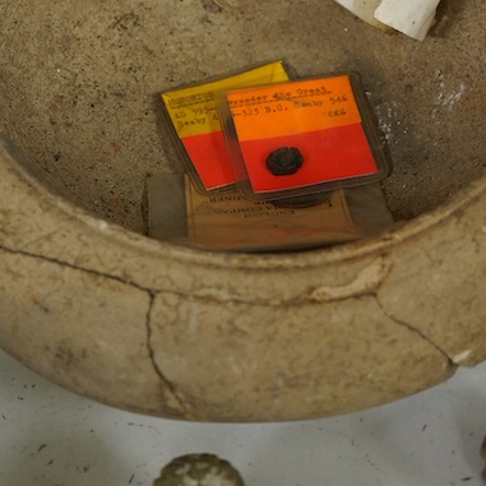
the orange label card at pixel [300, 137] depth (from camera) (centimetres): 73.5
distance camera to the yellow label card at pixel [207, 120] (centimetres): 74.2
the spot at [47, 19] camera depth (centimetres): 72.2
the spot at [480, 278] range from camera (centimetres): 60.6
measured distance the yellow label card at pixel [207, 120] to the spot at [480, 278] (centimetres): 16.6
